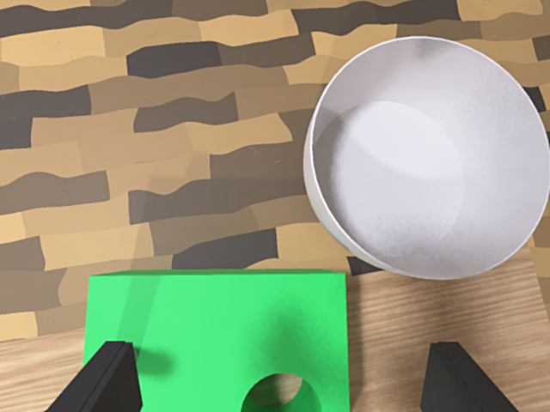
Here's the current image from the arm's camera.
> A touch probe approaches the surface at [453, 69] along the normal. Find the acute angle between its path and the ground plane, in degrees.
around 4°
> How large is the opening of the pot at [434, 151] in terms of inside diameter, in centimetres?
around 16 cm
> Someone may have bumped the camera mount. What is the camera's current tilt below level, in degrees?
around 81°
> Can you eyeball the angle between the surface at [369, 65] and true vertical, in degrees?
around 4°
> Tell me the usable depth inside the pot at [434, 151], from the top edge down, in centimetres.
around 7 cm
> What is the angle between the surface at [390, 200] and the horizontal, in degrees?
around 0°
